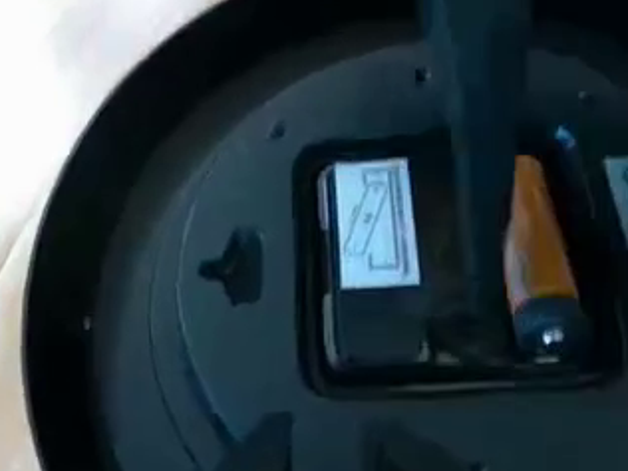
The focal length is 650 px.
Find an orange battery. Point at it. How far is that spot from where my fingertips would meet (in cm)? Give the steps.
Where the fingertips would meet: pixel (325, 440), depth ≈ 11.0 cm
Orange battery: pixel (537, 243), depth ≈ 13.8 cm
Forward = object depth - fingertip depth = 13.8 - 11.0 = 2.8 cm
Right of the fingertips ≈ 4.8 cm
Down from the fingertips ≈ -3.7 cm
Distance = √(forward² + right² + down²) = √(2.8² + 4.8² + (-3.7)²) = 6.7 cm
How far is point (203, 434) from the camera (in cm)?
15.3
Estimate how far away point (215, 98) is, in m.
0.197
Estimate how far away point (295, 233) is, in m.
0.160
